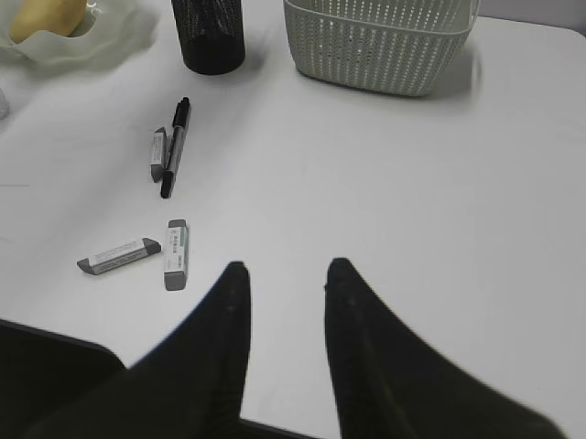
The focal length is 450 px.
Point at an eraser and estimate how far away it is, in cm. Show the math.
Location: (139, 249)
Endpoints: (83, 269), (157, 242)
Apparent size = sqrt((157 - 83)**2 + (269 - 242)**2) = 79 px
True size ~ 5.9 cm
Depth = focal length * true size / apparent size = 450 * 5.9 / 79 = 33.6 cm
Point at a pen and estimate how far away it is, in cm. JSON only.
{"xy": [181, 113], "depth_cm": 46.3}
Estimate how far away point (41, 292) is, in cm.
34.7
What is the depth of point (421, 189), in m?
0.416
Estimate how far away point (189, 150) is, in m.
0.442
